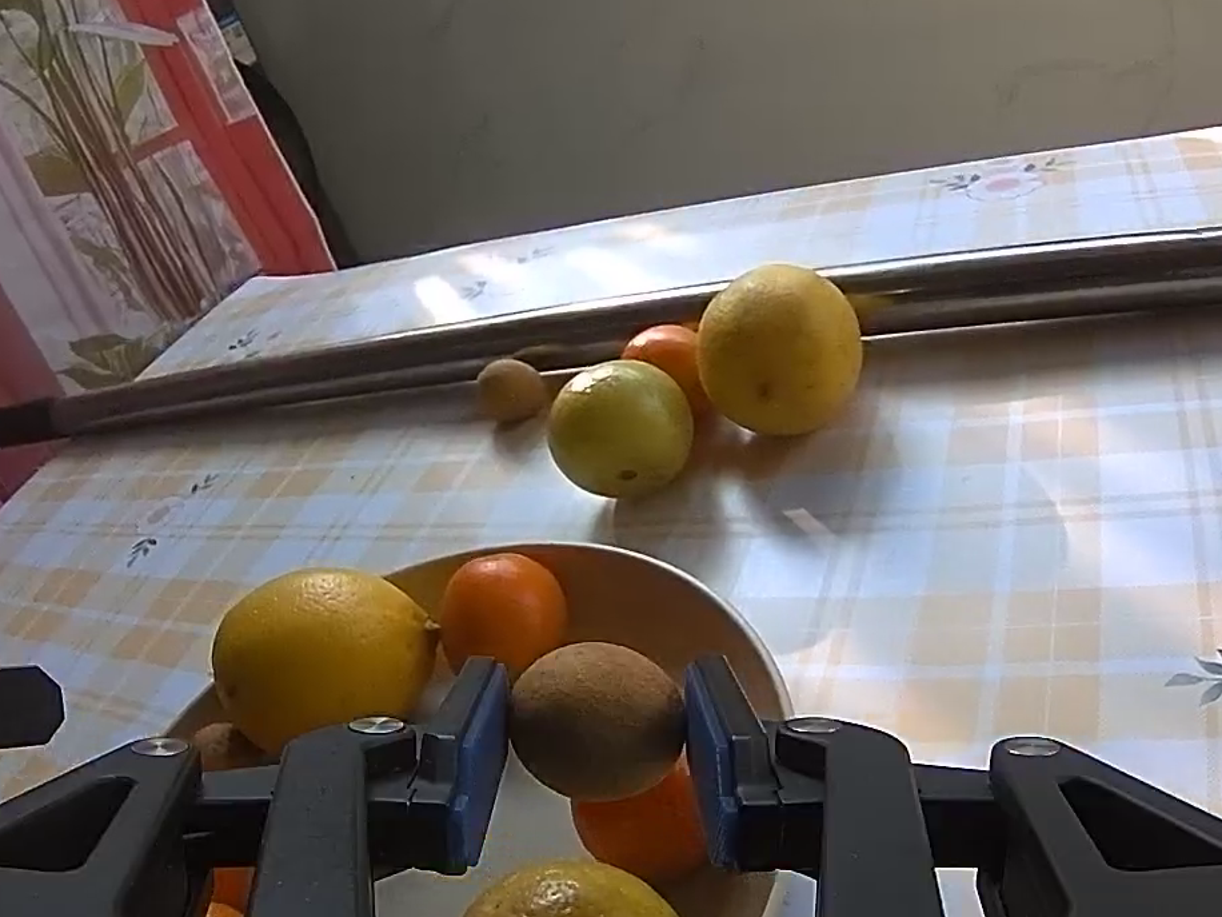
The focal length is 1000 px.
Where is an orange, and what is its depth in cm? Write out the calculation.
Position in the image: (504, 609)
Endpoints: (439, 616), (567, 616)
Size in pixels = 567 − 439 = 128 px
True size ≈ 3.5 cm
Depth = focal length × true size ÷ size in pixels = 1000 × 3.5 ÷ 128 = 27.3 cm
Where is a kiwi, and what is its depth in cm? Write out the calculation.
Position in the image: (592, 712)
Endpoints: (596, 642), (596, 800)
Size in pixels = 800 − 642 = 158 px
True size ≈ 2.2 cm
Depth = focal length × true size ÷ size in pixels = 1000 × 2.2 ÷ 158 = 13.9 cm
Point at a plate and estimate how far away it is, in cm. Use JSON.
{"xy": [638, 602], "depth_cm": 26.7}
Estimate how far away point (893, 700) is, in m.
0.23
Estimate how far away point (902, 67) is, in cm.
134.8
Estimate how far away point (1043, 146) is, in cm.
133.0
